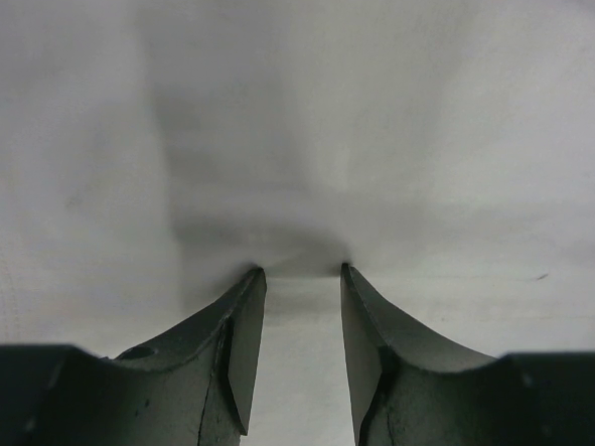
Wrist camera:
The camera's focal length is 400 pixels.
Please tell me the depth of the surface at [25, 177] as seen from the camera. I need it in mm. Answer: 119 millimeters
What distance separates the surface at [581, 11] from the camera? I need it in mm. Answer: 127 millimeters
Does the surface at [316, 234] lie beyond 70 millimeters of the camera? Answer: yes
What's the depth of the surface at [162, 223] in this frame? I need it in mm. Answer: 136 millimeters
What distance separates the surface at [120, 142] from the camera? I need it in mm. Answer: 120 millimeters
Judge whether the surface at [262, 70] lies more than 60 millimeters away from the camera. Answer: yes
